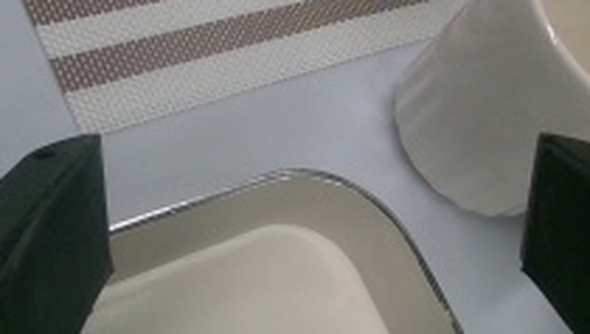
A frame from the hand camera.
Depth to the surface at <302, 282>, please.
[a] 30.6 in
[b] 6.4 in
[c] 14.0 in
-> b
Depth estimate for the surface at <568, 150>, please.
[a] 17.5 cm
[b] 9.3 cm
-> b
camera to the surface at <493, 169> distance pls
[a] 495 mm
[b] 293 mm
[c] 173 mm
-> c
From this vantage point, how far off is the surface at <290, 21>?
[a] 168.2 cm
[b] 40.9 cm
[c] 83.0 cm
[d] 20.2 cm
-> d
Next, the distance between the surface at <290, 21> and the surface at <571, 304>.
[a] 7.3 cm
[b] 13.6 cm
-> b
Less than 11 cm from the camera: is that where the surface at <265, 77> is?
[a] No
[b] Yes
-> a
